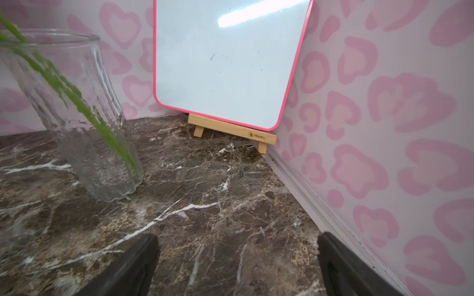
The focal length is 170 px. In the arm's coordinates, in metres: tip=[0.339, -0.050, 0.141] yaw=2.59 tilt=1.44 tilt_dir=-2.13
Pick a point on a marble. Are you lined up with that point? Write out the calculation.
Marble: at (236, 231)
Spot straight below the gripper: below the picture
Offset right in the picture ≈ 0.006 m
Offset up in the picture ≈ 0.081 m
Picture right, in the arm's axes = (cos(yaw), sin(yaw)) = (cos(2.59), sin(2.59)) = (-0.852, 0.524)
Picture up, in the arm's axes = (-sin(yaw), cos(yaw)) = (-0.524, -0.852)
Move = offset right · picture right + offset up · picture up = 0.006 · (-0.852, 0.524) + 0.081 · (-0.524, -0.852) = (-0.048, -0.066) m
Goal = tip + move = (0.339, -0.050) + (-0.048, -0.066) = (0.291, -0.116) m
Distance to move = √((-0.048)² + (-0.066)²) = 0.082 m
Lined up (within 0.02 m)? 0.082 ≥ 0.02, so no
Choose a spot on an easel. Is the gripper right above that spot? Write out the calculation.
Easel: at (203, 122)
Spot straight below the gripper: below the picture
Offset right in the picture ≈ -0.068 m
Offset up in the picture ≈ 0.271 m
Picture right, in the arm's axes = (cos(yaw), sin(yaw)) = (cos(2.59), sin(2.59)) = (-0.852, 0.524)
Picture up, in the arm's axes = (-sin(yaw), cos(yaw)) = (-0.524, -0.852)
Move = offset right · picture right + offset up · picture up = -0.068 · (-0.852, 0.524) + 0.271 · (-0.524, -0.852) = (-0.084, -0.267) m
Goal = tip + move = (0.339, -0.050) + (-0.084, -0.267) = (0.255, -0.317) m
Distance to move = √((-0.084)² + (-0.267)²) = 0.280 m
Lined up (within 0.02 m)? 0.280 ≥ 0.02, so no
